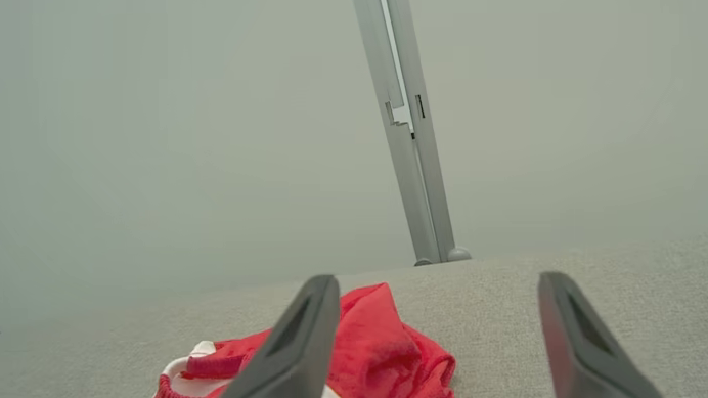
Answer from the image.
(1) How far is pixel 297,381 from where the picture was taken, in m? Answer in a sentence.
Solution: Measured from the camera, pixel 297,381 is 0.082 m away.
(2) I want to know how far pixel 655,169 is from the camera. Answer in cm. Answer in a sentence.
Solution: Relative to the camera, pixel 655,169 sits at a depth of 70.6 cm.
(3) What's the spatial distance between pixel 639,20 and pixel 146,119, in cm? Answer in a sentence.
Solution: Going straight from pixel 639,20 to pixel 146,119 covers 77.1 cm.
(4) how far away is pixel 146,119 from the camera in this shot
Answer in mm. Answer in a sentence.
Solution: The z-distance from the camera to pixel 146,119 is 899 mm.
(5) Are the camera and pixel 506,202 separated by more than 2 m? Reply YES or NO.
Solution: NO
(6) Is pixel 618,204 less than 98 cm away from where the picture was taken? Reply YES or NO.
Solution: YES
